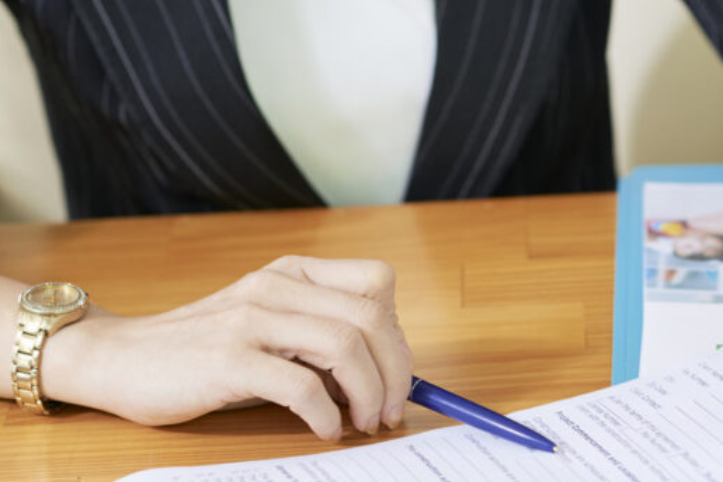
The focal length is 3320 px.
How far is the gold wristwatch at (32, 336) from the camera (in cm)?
136.1
